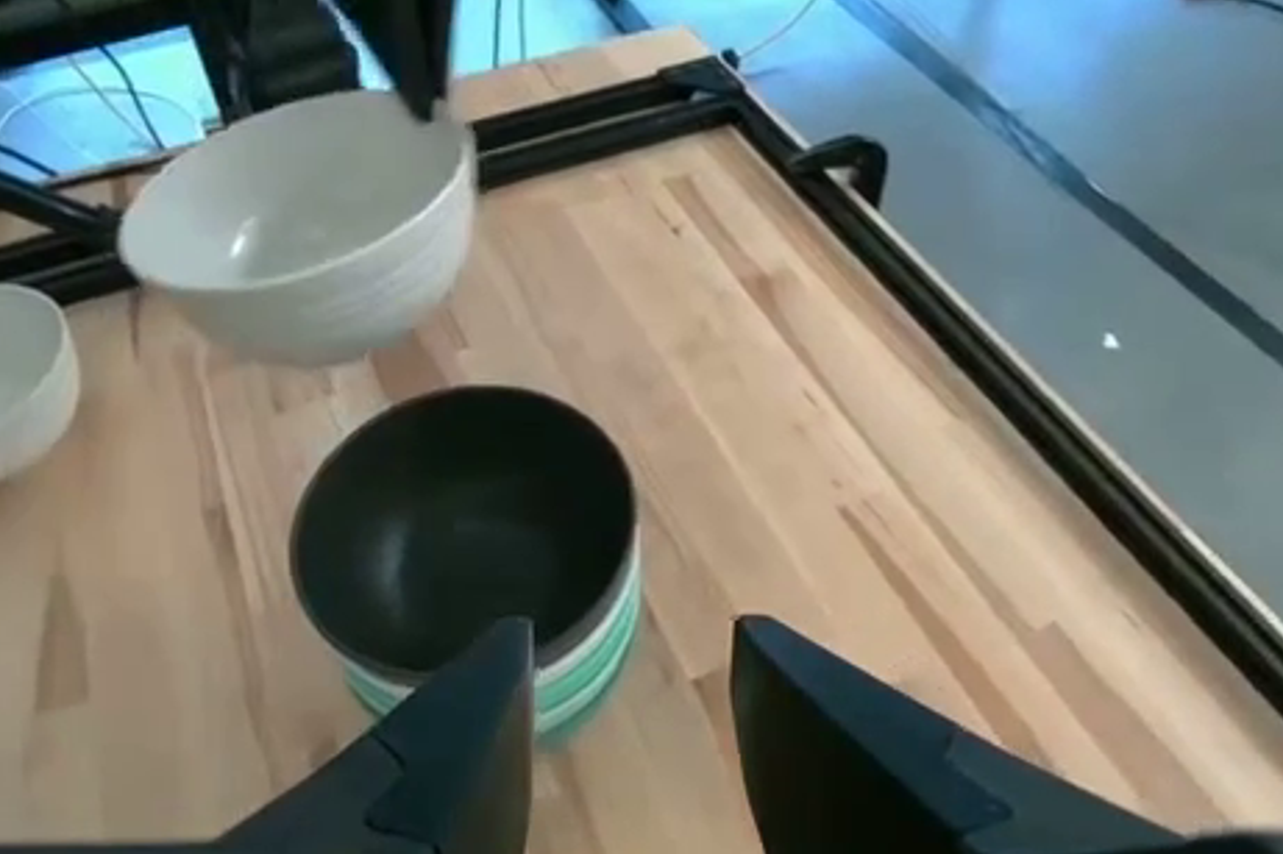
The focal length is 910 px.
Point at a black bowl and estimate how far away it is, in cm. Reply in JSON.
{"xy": [468, 507], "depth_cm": 45.4}
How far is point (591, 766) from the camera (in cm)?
47.9
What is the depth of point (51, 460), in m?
0.620
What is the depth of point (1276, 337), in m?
1.812
